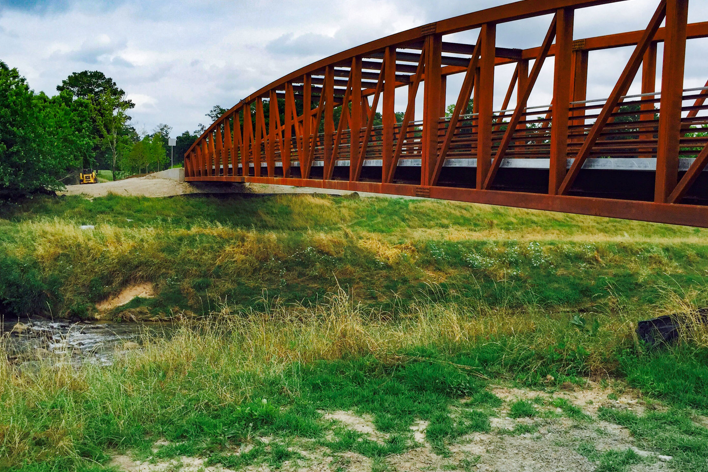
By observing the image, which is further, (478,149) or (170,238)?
(170,238)

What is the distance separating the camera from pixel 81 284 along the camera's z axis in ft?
70.3

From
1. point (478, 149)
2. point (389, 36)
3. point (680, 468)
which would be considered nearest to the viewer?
point (680, 468)

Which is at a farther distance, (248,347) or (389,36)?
(389,36)

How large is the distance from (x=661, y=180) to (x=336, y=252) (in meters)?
17.2

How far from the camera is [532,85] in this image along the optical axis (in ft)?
33.4

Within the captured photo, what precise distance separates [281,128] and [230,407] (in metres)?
22.6

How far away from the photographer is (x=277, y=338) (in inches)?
376

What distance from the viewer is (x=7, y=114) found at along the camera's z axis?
3024cm

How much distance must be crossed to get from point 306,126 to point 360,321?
46.0ft

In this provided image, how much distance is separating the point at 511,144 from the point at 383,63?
6.22 metres

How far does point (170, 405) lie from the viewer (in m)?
6.60

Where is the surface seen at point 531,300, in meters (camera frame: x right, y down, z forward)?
(6.07, 2.18, 19.78)

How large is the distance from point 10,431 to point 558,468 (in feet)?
16.9

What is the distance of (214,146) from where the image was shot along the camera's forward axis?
3783cm

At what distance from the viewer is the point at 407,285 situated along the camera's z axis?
21973 millimetres

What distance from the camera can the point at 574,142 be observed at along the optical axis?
32.9 ft

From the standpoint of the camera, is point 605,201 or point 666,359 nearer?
point 666,359

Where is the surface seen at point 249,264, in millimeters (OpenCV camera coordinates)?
(-4238, 1137, 23602)

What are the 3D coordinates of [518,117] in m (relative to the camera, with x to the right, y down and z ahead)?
(3.00, -2.17, 10.50)

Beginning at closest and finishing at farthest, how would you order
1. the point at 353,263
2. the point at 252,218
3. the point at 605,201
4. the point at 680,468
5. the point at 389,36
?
the point at 680,468
the point at 605,201
the point at 389,36
the point at 353,263
the point at 252,218

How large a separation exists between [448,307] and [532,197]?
6.61 m

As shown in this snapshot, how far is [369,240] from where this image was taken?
26602 millimetres
